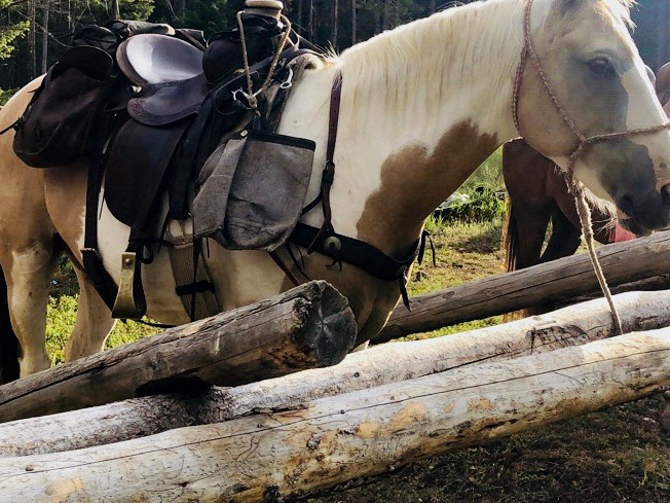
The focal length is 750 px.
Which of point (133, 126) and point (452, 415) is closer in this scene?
point (452, 415)

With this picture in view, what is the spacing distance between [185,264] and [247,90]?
67cm

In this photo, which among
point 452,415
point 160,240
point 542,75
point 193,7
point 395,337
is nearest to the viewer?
point 452,415

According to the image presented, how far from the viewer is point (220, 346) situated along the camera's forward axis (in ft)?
4.90

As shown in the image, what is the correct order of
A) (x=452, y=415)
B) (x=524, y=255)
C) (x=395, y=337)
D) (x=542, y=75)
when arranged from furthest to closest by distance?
(x=524, y=255) > (x=395, y=337) > (x=542, y=75) > (x=452, y=415)

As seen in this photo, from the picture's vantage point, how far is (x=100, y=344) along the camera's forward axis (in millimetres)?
3904

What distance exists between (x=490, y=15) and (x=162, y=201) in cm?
132

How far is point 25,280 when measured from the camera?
3687 mm

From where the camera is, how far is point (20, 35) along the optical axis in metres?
21.1

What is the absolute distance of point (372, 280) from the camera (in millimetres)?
2558

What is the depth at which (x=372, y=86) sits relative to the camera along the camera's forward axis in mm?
2540

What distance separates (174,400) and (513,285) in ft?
7.03

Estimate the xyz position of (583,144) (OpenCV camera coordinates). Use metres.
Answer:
(0.75, -0.32, 2.23)

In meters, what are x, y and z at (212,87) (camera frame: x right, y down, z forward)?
(-0.47, -0.63, 2.92)

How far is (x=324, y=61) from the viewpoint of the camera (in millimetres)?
2936

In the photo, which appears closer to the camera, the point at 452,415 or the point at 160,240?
the point at 452,415

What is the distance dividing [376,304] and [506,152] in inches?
112

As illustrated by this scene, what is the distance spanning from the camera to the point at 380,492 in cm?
369

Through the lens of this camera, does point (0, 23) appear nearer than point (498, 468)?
No

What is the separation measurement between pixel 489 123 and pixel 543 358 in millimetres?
884

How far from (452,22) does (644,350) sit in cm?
121

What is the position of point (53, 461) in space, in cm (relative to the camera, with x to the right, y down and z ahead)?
(-45, 34, 123)

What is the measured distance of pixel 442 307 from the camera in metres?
3.38
